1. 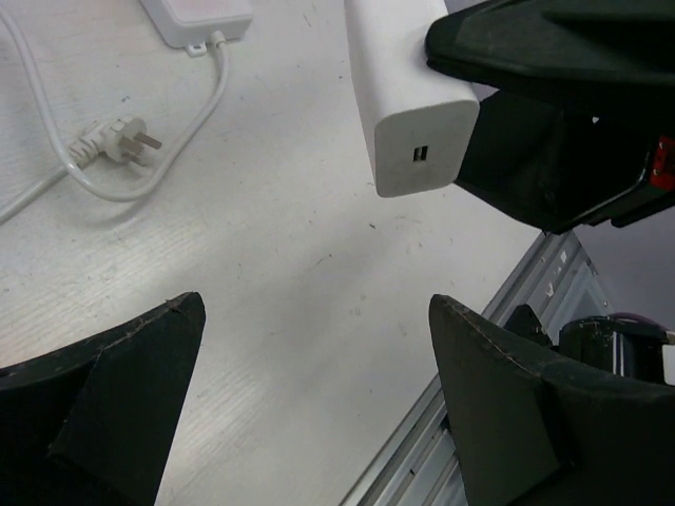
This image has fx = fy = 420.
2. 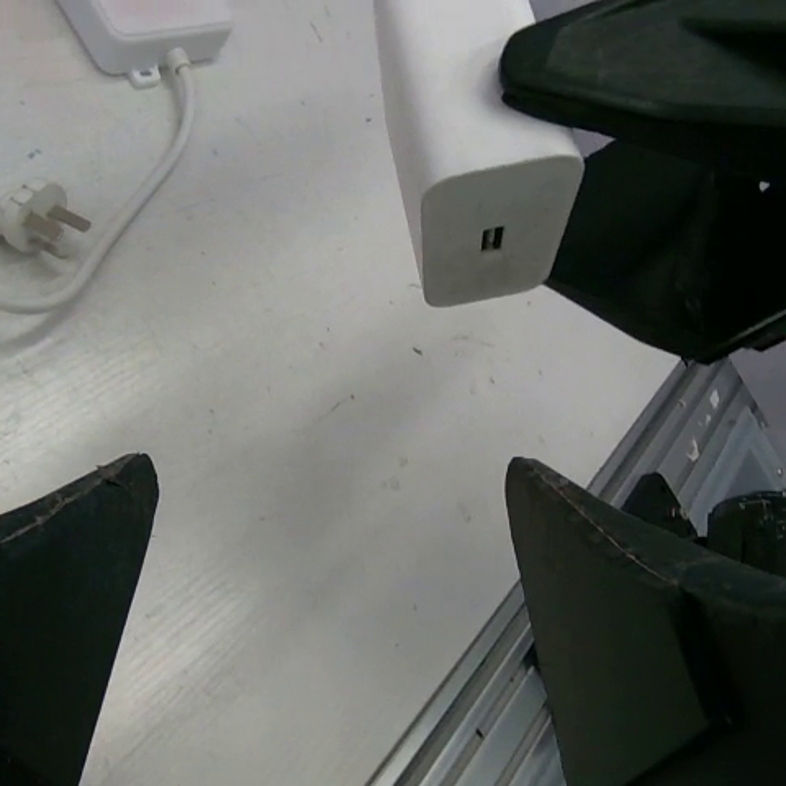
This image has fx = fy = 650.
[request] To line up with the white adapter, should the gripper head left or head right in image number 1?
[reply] Left.
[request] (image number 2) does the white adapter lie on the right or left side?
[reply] Left.
